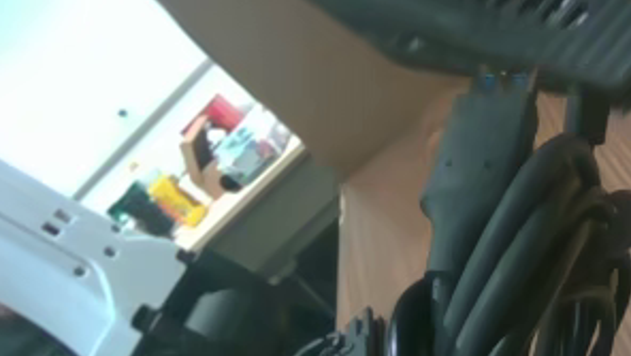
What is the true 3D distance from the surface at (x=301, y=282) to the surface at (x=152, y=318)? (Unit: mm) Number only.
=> 2002
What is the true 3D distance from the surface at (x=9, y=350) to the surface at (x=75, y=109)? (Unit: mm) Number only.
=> 818
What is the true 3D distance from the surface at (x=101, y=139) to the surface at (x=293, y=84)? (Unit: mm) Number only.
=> 1847
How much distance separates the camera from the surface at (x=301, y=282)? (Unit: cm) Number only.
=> 234.2
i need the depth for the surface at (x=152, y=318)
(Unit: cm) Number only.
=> 36.0
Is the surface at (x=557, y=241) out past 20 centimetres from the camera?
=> No
